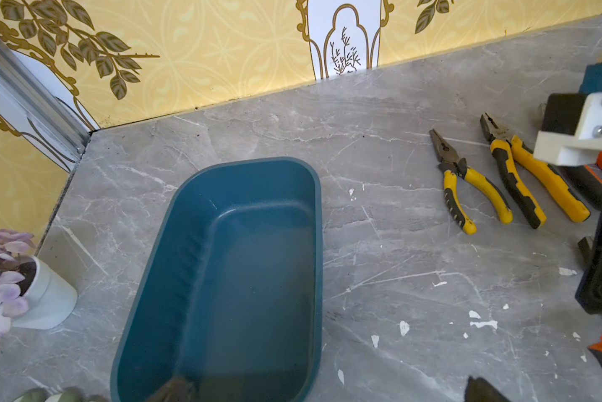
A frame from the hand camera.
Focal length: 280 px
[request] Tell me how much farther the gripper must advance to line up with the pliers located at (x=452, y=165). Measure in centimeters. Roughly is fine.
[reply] About 28 centimeters.
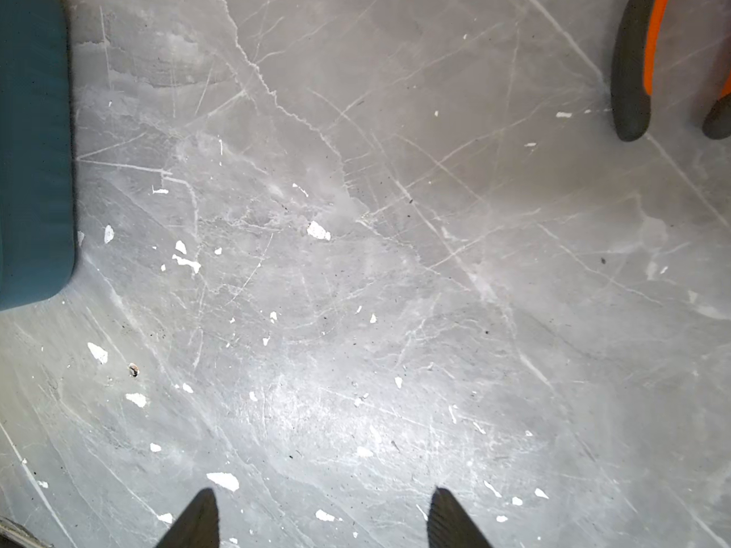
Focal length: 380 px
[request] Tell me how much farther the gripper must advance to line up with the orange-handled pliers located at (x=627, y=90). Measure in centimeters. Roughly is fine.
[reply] About 12 centimeters.
